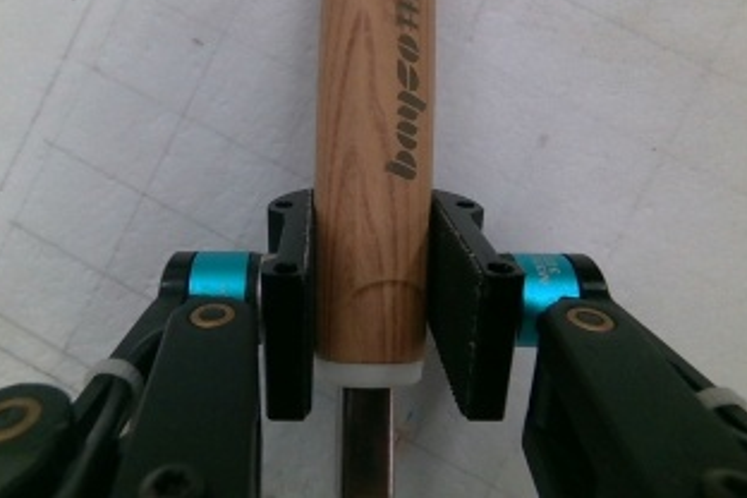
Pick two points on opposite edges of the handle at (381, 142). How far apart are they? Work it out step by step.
True span ≈ 1.8 cm
Endpoints: (316, 141), (430, 144)
Apparent span = √((430 − 316)² + (144 − 141)²) = 114 px
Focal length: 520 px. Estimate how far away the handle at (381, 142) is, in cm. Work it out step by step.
Distance = focal length × true span ÷ apparent span = 520 × 1.8 ÷ 114 = 8.2 cm
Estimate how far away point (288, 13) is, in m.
0.11
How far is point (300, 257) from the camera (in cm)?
7.1
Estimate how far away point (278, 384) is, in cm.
7.2
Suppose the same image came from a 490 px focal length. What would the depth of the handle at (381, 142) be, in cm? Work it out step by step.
Distance = focal length × true span ÷ apparent span = 490 × 1.8 ÷ 114 = 7.7 cm
